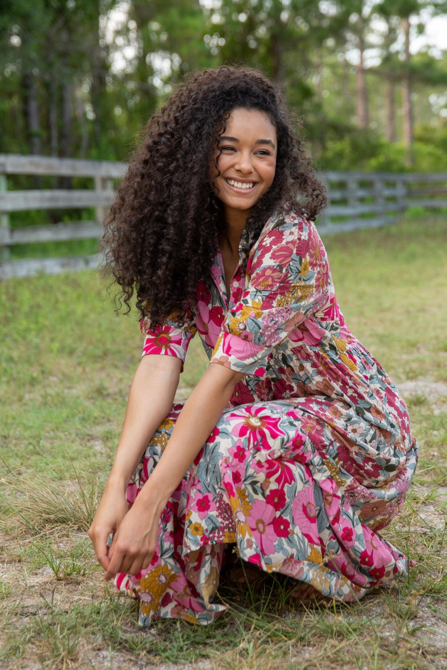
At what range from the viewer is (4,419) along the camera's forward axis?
306cm

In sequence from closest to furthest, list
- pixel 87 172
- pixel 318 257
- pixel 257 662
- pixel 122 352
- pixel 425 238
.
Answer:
pixel 257 662
pixel 318 257
pixel 122 352
pixel 87 172
pixel 425 238

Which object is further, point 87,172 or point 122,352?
point 87,172

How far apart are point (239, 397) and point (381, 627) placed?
68 cm

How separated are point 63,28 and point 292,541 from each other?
1095 cm

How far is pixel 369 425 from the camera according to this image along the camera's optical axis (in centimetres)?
174

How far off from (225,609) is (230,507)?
0.25 meters

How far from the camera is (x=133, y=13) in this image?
47.4ft

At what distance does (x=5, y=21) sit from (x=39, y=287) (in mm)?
4073

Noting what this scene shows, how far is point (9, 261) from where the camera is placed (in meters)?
6.50

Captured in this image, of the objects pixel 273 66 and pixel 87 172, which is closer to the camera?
pixel 87 172

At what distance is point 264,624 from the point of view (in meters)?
1.55

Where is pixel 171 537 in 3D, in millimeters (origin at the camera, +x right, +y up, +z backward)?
(-113, -443, -1578)

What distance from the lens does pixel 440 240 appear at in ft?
38.7

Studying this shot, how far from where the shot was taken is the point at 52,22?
9906 mm

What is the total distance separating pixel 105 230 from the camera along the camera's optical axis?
203 centimetres

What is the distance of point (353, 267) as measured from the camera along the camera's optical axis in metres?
8.41

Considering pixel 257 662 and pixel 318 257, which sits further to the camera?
pixel 318 257

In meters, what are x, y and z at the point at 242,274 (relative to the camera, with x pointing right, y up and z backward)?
(0.05, 0.15, -1.84)

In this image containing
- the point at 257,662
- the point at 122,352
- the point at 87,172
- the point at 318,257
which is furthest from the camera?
the point at 87,172

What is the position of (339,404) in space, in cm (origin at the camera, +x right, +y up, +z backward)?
(28, -17, -174)

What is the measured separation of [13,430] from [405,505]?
157 centimetres

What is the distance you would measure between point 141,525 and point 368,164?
20.1 m
